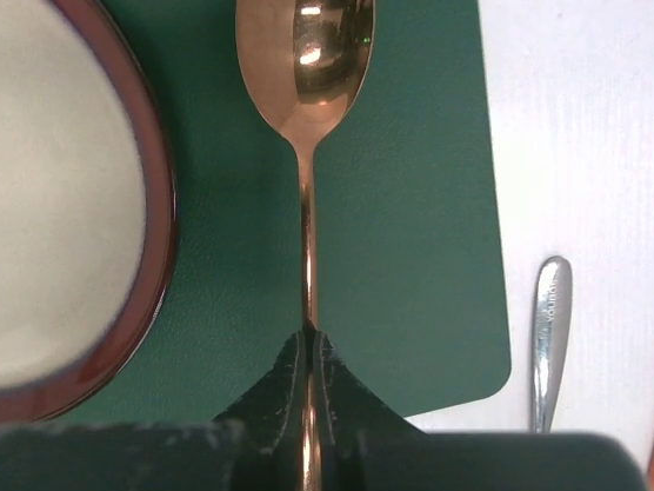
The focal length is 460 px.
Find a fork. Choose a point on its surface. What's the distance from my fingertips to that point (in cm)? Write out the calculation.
Where the fingertips would meet: pixel (310, 343), depth ≈ 14.9 cm
Fork: pixel (547, 342), depth ≈ 20.5 cm
Forward = object depth − fingertip depth = 20.5 − 14.9 = 5.6 cm
Right of the fingertips ≈ 10.6 cm
Down from the fingertips ≈ 0.6 cm
Straight-line distance = √(forward² + right² + down²) = √(5.6² + 10.6² + 0.6²) = 12.0 cm
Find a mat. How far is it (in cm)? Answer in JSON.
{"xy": [419, 236], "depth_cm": 19.1}
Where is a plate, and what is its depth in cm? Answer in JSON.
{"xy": [19, 212], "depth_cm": 17.5}
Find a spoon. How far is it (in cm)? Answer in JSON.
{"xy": [305, 47], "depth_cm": 11.4}
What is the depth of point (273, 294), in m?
0.195
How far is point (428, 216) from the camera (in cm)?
18.8
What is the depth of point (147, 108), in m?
0.157
